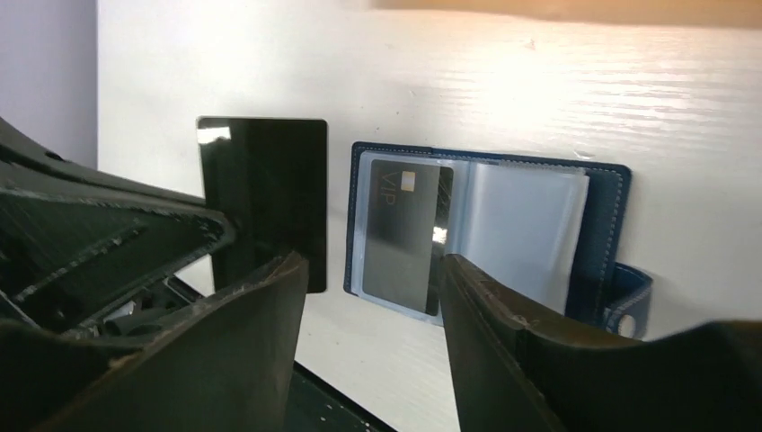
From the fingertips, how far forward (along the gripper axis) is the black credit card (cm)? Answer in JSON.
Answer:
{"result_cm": 3.4}
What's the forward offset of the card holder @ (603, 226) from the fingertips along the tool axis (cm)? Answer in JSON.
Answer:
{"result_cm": 2.8}
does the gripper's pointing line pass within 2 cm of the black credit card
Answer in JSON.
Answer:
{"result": false}
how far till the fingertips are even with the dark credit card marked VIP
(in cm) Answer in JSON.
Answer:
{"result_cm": 5.8}
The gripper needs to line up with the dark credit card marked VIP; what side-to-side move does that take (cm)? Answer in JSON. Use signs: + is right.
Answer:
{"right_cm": 1.6}
